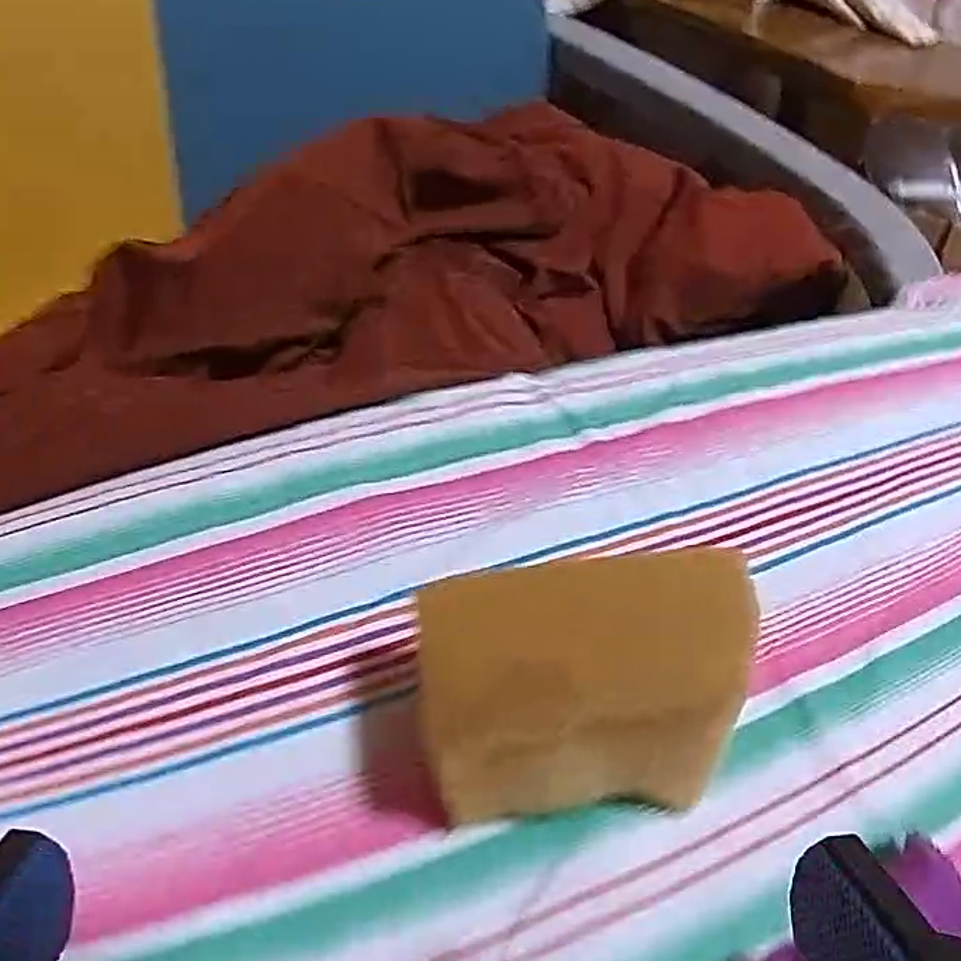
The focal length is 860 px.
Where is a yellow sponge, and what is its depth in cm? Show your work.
Location: (572, 682)
Endpoints: (420, 696), (748, 675)
Apparent size = sqrt((748 - 420)**2 + (696 - 675)**2) = 329 px
Actual size ~ 7.5 cm
Distance from the camera = focal length * actual size / apparent size = 860 * 7.5 / 329 = 19.6 cm
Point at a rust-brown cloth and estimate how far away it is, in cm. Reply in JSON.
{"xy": [401, 257], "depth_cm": 42.3}
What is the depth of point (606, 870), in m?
0.20
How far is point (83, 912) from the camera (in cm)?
19.0
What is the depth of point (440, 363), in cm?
36.0
